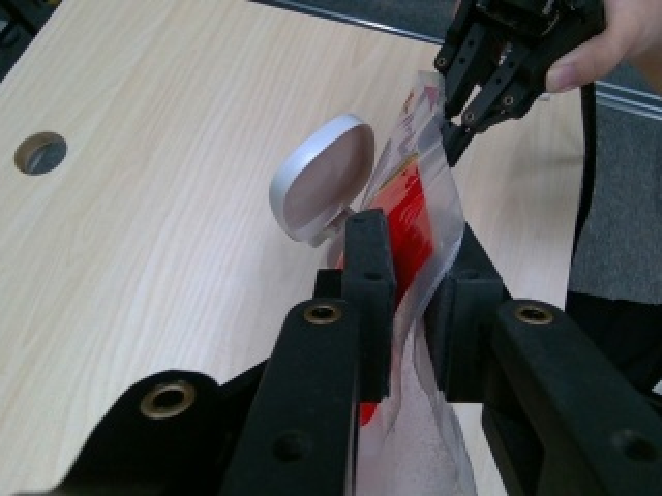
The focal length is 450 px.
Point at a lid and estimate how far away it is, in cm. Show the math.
Pixel: (321, 176)
Opposite edges: (287, 233), (359, 119)
Apparent size = √((359 - 287)² + (233 - 119)²) = 135 px
True size ≈ 7.6 cm
Distance from the camera = focal length · true size / apparent size = 450 · 7.6 / 135 = 25.3 cm
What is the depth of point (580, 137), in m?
0.454
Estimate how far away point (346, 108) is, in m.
0.460
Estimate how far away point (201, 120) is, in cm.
45.0
